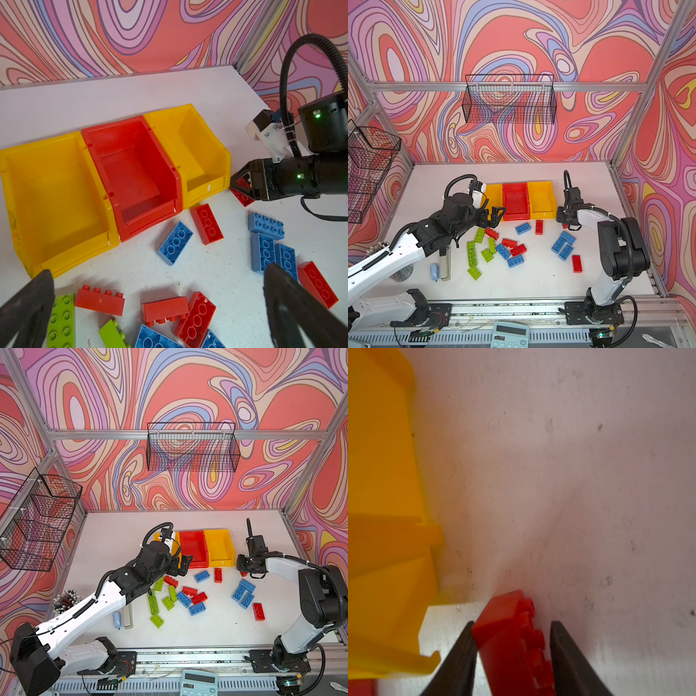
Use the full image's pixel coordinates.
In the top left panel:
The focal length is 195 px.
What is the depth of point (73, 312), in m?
0.26
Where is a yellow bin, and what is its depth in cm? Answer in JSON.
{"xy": [36, 144], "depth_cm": 30.0}
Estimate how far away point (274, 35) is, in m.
0.63
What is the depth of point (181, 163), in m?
0.44
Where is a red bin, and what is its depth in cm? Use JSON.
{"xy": [157, 157], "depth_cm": 35.2}
